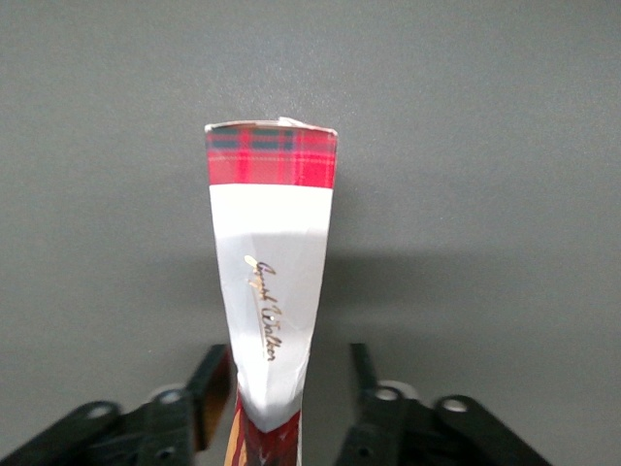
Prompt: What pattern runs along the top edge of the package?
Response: red and dark tartan plaid

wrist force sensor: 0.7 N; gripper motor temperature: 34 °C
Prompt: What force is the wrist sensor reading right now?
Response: The wrist force sensor is reading 0.7 N.

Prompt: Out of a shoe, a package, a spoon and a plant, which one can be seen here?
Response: package

Prompt: The spot at pixel [166, 234] to the spot at pixel [489, 174], how far (mm)?
Response: About 192 millimetres

Prompt: Please report the distance between the lens and the spot at pixel [166, 234]. Give it in mm.
Response: About 222 millimetres

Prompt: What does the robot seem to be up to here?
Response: It seems to be lining up its gripper to grasp an upright package.

Prompt: Tell which is farther away: the red cookie box @ [272, 290] or the spot at pixel [372, 255].
Response: The spot at pixel [372, 255]

Prompt: How far does the red cookie box @ [272, 290] sit from the spot at pixel [85, 218] (mm)?
Response: About 163 millimetres

